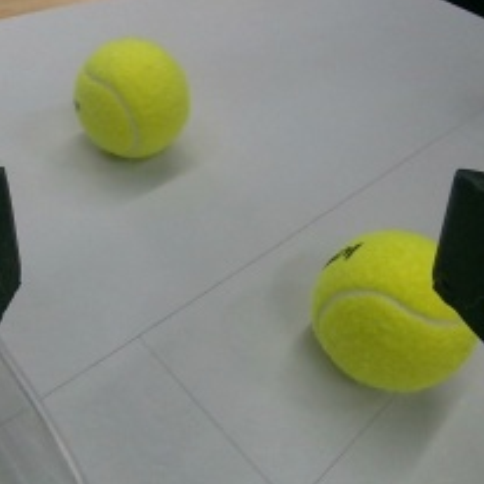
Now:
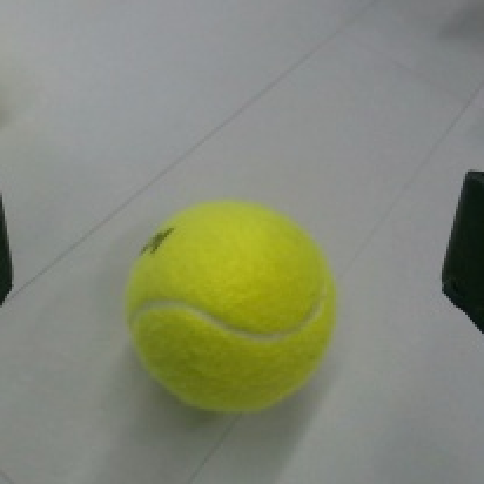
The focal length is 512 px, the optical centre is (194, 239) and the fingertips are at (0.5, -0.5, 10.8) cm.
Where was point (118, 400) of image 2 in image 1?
[292, 377]
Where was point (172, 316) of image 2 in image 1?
[366, 300]
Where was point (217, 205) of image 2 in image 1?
[393, 232]
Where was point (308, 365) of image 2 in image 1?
[462, 355]
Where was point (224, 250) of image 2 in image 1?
[408, 258]
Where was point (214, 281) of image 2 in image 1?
[401, 277]
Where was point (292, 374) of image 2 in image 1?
[451, 358]
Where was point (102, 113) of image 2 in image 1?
[267, 169]
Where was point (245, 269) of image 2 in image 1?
[424, 272]
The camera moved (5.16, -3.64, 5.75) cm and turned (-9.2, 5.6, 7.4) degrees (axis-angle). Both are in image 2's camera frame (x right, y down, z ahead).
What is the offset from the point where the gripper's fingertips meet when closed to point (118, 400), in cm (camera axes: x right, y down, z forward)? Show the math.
Same point in image 1: (292, 377)
Lens distortion: small
With the camera's turn undone = (292, 377) rotated by (9.2, -5.6, -7.4) degrees = (250, 281)
Parallax in x = 250 − 118 = 132 px
Pixels from centre = 250 − 194 = 56 px
Depth = (focal length × move right − pixels from centre × move ahead) ÷ parallax = (512 × 5.16 − 56 × 5.75) ÷ 132 = (2641.92 − 322) ÷ 132 = 2319.92 ÷ 132 = 17.6 cm
Right of the camera = (x − centre x) × depth ÷ focal length = (118 − 194) × 17.6 ÷ 512 = -2.6 cm
Down from the camera = (y − centre y) × depth ÷ focal length = (400 − 239) × 17.6 ÷ 512 = 5.5 cm
Offset = (right, down, depth) − fingertips = (-2.6, 5.5, 17.6) − (0.5, -0.5, 10.8) = (-3.1, 6.0, 6.8) cm
Would the fingertips close on that exact spot? no
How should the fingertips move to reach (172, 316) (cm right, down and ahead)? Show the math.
Same point in image 1: (366, 300)
Lens distortion: small
With the camera's turn undone = (366, 300) rotated by (9.2, -5.6, -7.4) degrees = (312, 198)
Parallax in x = 312 − 172 = 140 px
Pixels from centre = 312 − 194 = 118 px
Depth = (focal length × move right − pixels from centre × move ahead) ÷ parallax = (512 × 5.16 − 118 × 5.75) ÷ 140 = (2641.92 − 678.5) ÷ 140 = 1963.42 ÷ 140 = 14.0 cm
Right of the camera = (x − centre x) × depth ÷ focal length = (172 − 194) × 14.0 ÷ 512 = -0.6 cm
Down from the camera = (y − centre y) × depth ÷ focal length = (316 − 239) × 14.0 ÷ 512 = 2.1 cm
Offset = (right, down, depth) − fingertips = (-0.6, 2.1, 14.0) − (0.5, -0.5, 10.8) = (-1.1, 2.6, 3.2) cm
Would the fingertips close on that exact spot? no
